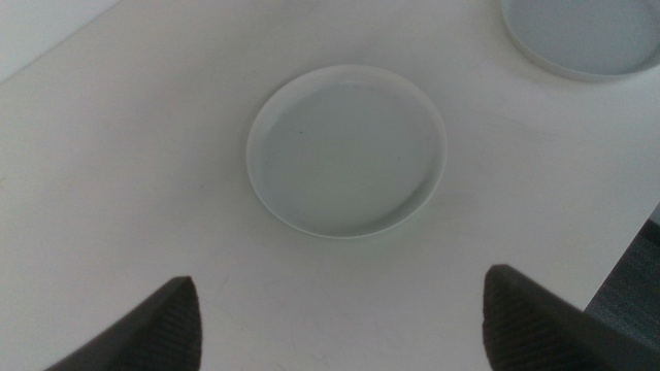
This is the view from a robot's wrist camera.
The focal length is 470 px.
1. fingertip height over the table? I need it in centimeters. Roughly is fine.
The tips are 27 cm up.
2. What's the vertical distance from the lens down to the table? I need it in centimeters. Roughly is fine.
It's 39 cm up.
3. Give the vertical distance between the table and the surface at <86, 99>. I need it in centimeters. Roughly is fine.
Its height is 0 cm.
